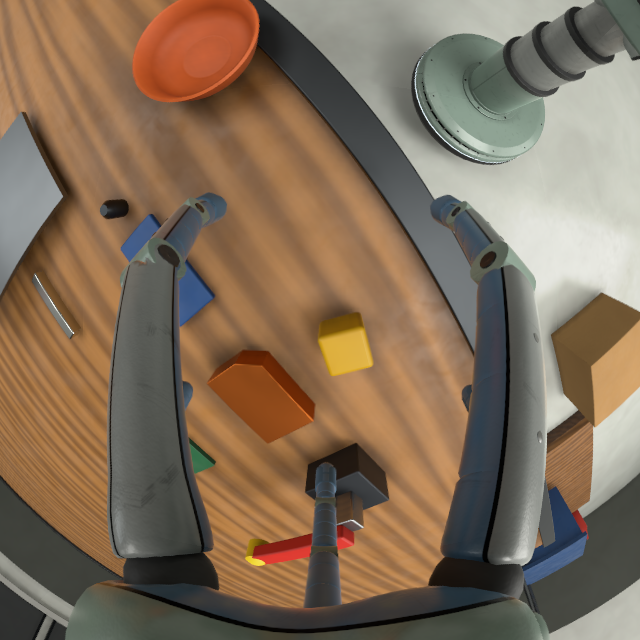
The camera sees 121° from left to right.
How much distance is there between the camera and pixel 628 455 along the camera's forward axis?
155.1cm

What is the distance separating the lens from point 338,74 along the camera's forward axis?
17.8 centimetres

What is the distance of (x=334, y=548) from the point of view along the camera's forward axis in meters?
0.124

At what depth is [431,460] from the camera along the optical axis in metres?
0.330

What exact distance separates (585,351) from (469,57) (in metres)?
1.192

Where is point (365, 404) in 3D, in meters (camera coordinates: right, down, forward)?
(0.047, 0.087, 0.299)

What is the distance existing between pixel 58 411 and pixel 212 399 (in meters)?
0.319

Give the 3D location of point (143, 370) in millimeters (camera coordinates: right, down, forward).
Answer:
(-31, 9, 46)

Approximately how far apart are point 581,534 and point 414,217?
209.2 cm

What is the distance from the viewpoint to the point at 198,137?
21.0 cm

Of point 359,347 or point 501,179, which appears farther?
point 501,179

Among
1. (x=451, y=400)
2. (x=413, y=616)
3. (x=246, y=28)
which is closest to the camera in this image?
(x=413, y=616)

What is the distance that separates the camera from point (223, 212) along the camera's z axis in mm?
137

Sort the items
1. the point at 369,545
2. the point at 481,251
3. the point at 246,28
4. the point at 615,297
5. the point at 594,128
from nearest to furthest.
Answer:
the point at 481,251, the point at 246,28, the point at 369,545, the point at 594,128, the point at 615,297

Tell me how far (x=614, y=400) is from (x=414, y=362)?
1.520 metres

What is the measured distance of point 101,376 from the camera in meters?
0.308

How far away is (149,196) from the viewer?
0.230m

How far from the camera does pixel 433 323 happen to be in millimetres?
263

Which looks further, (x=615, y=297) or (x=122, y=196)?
(x=615, y=297)

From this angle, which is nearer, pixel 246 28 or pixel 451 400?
pixel 246 28

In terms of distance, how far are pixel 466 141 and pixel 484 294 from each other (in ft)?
2.881

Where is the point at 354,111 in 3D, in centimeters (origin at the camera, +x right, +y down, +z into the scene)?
(2.6, -15.8, 19.0)

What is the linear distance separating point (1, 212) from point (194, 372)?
31.6cm
